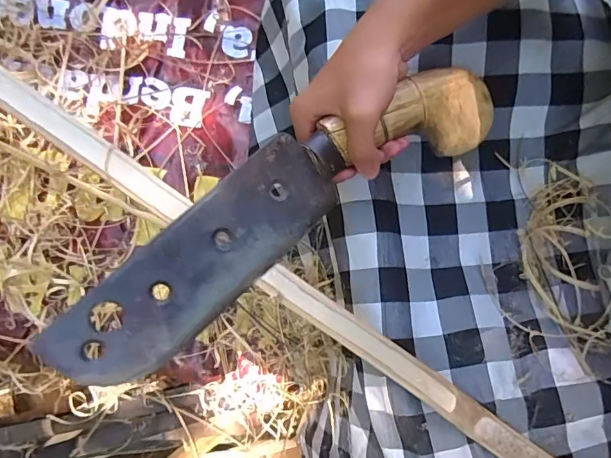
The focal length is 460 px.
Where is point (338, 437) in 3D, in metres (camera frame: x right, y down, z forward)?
(0.033, 0.207, 0.458)

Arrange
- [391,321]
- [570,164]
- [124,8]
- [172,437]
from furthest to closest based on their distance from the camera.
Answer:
[172,437]
[124,8]
[570,164]
[391,321]

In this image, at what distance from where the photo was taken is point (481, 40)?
408 mm

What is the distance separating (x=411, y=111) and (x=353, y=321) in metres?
0.167

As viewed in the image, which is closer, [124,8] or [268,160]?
[268,160]

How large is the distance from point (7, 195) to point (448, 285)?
55.5 centimetres

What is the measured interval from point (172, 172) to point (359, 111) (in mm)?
373

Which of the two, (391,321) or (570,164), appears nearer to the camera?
(391,321)

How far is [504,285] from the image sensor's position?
0.410m

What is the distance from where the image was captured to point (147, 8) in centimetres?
64.6

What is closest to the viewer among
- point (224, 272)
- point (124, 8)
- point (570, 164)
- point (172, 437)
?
point (224, 272)

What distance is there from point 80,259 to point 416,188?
16.88 inches

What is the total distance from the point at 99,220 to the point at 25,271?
0.330 ft

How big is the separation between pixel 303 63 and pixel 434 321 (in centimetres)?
26.8

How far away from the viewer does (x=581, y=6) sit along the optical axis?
423 millimetres

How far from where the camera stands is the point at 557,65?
16.06 inches

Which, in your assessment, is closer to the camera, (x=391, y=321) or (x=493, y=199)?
(x=391, y=321)

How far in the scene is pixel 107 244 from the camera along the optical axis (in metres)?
0.605

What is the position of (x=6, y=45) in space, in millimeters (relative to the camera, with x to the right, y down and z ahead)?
(-390, -241, 640)

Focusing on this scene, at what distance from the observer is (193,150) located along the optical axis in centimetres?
62.4

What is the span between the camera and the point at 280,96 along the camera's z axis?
20.99 inches

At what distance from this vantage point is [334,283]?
20.15 inches

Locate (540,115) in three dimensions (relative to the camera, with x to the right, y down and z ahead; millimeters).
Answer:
(217, -105, 414)
